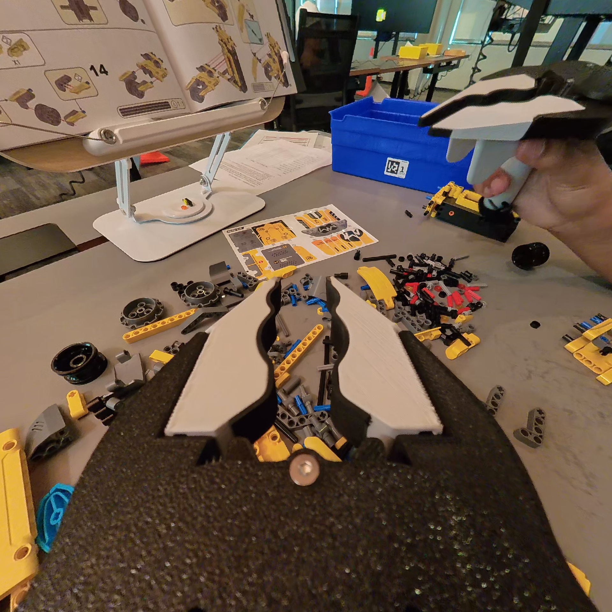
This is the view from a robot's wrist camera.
- Find the depth of the open instruction booklet seen at (x=132, y=49).
1) 4.7 inches
2) 9.0 inches
3) 32.4 inches
4) 17.0 inches
- 2
- the white book stand seen at (x=178, y=228) vs the black wheel seen at (x=78, y=362), which is further away
1) the white book stand
2) the black wheel
- 1
- Can you tell if the sticker sheet seen at (x=298, y=238) is closer to the camera than the blue bin seen at (x=374, y=139)?
1) No
2) Yes
- 2
- Measure the straight-line distance from the black wheel seen at (x=78, y=362) to the sticker sheet seen at (x=298, y=238).
1) 7.8 inches
2) 11.0 inches
- 2
- Distance between the grey tabletop seen at (x=66, y=298) and the long yellow holed beam seen at (x=298, y=351) please
1) 5.6 inches
2) 1.6 inches
3) 10.5 inches
4) 3.0 inches
- 3
- What's the distance to pixel (x=92, y=384) from the camera position?
1) 8.5 inches
2) 17.6 inches
- 1
- what's the real distance the blue bin seen at (x=374, y=139) to pixel (x=565, y=156)
1) 6.0 inches
2) 2.8 inches
3) 12.9 inches
4) 1.3 inches
- 3
